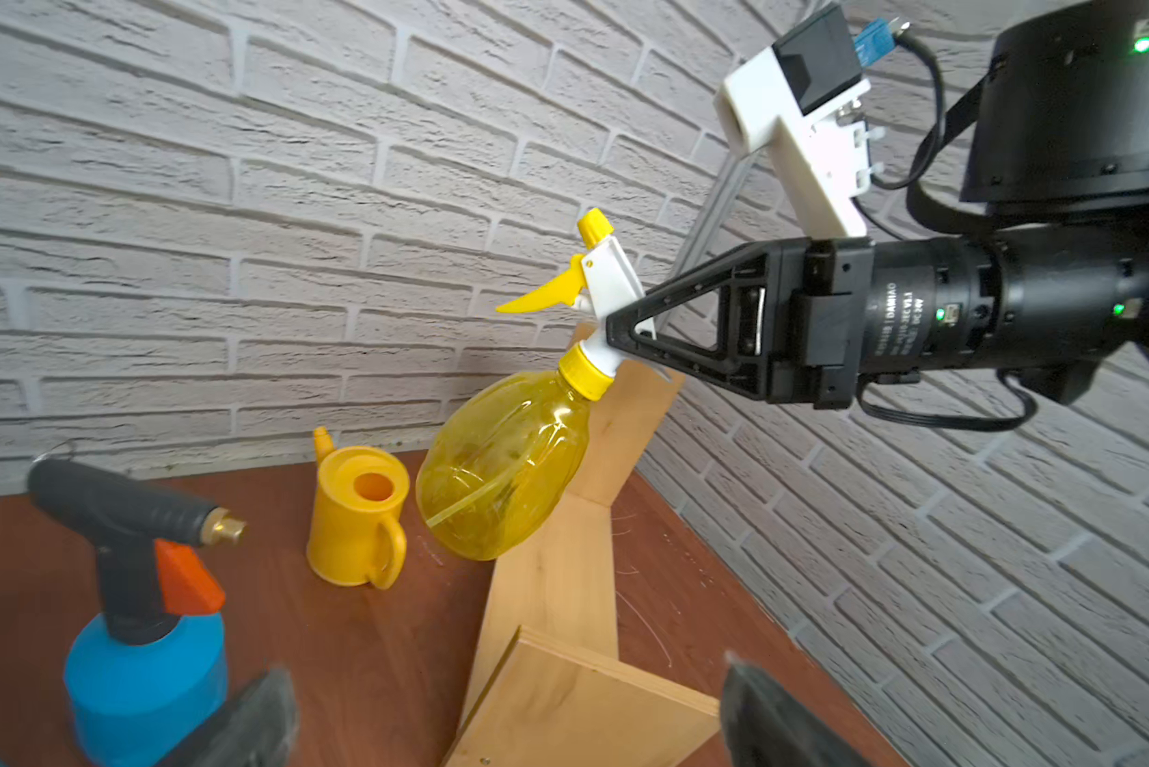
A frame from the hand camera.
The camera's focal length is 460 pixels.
If I flick the blue pressure sprayer sideways toward whichever left-or-right border of the image is farthest, does it go left or right? right
Which way would a fan aimed from the blue pressure sprayer at the translucent yellow spray bottle @ column 504, row 469 push the air, left or right as seen by the camera? right
Suppose the photo is turned upside down. Does the blue pressure sprayer end up nearer the bottom than the translucent yellow spray bottle @ column 504, row 469? no
